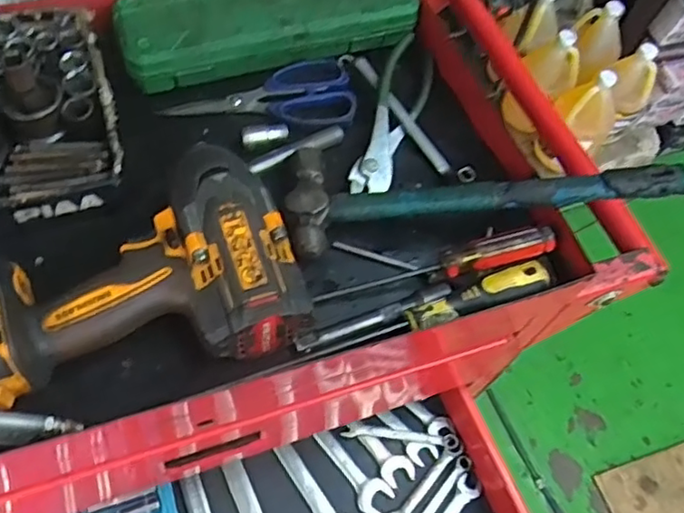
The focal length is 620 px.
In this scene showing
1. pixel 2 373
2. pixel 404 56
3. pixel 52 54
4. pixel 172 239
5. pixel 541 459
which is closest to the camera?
pixel 2 373

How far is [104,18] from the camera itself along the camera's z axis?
0.569 meters

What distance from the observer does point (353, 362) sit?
697mm

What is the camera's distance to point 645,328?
154.0cm

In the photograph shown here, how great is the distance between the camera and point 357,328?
1.504 ft

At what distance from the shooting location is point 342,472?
637mm

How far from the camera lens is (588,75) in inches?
66.06

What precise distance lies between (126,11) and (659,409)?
56.14 inches

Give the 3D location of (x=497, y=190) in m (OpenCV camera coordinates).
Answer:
(0.118, -0.050, 0.480)

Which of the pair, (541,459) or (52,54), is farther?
(541,459)

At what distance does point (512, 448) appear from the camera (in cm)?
140.1

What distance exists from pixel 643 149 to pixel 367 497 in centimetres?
149.5

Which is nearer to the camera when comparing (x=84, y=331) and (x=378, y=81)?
(x=84, y=331)

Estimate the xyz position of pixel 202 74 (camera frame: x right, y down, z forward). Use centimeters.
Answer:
(-13.0, -16.9, 56.9)

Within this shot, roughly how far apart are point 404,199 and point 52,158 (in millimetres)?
293

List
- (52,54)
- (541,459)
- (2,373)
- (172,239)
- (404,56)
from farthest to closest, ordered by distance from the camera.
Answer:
(541,459) → (404,56) → (52,54) → (172,239) → (2,373)

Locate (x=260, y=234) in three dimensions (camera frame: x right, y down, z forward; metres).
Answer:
(-0.056, -0.015, 0.424)

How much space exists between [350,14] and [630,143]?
1419 millimetres

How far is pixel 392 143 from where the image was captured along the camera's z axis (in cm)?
55.4

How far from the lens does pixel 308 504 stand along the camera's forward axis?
0.617 metres

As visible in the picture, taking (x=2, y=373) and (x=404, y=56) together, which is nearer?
(x=2, y=373)

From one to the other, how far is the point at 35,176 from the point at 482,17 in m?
0.495

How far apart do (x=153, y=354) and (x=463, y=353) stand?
0.323 m
